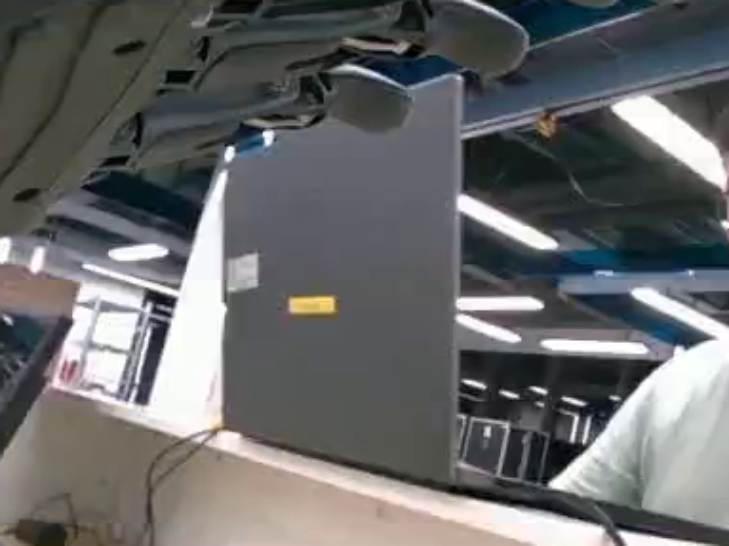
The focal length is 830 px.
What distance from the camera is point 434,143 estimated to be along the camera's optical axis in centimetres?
51.6

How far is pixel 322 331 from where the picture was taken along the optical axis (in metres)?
0.626

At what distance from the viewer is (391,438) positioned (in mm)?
547

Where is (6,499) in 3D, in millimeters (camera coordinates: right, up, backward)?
(-606, -393, -1505)

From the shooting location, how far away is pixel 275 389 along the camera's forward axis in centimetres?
69.4

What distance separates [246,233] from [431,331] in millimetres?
282

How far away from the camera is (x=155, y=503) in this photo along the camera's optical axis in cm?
141.0

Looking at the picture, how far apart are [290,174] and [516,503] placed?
326 millimetres

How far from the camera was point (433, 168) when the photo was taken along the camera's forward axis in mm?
515

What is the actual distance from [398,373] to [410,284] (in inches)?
2.34

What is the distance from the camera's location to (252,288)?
733 mm

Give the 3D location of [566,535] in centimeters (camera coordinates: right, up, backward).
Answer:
(10.8, -14.1, -42.4)

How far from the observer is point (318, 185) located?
2.102 ft

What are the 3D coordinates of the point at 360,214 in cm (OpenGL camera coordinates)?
(0.0, 4.0, -58.6)

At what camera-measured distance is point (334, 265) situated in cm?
61.4
